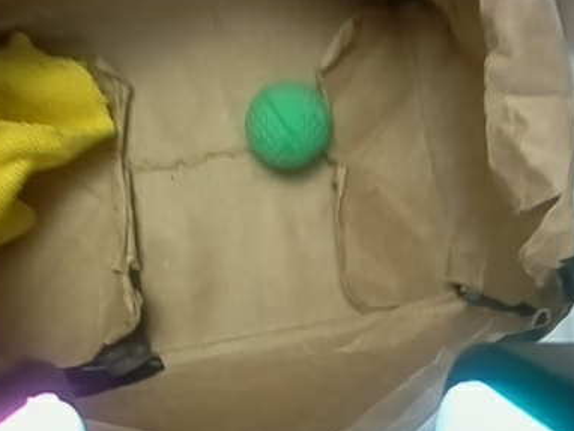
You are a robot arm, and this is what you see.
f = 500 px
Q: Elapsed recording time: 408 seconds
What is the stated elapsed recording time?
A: 408 seconds
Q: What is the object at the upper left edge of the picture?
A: It is a yellow cloth.
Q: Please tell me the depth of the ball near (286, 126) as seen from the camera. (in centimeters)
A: 24.5
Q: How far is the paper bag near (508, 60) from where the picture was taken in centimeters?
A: 16.5
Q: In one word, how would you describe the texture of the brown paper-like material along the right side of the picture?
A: Wrinkled
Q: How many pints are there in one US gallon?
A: Eight pints
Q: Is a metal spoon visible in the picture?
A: No, there is not.
